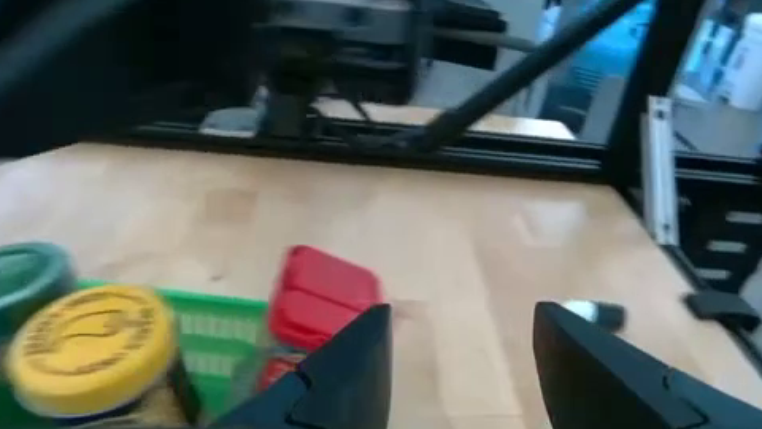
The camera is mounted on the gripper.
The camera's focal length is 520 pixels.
If a cloth is pulled across the picture starting from the right edge, which gets covered first: the red block at <321, 293> or the yellow-lidded jar at <92, 351>?
the red block
Tap the yellow-lidded jar at <92, 351> on its left side, camera view. Does the yellow-lidded jar at <92, 351> end up closer or farther, relative to the red block at <321, 293>?
closer
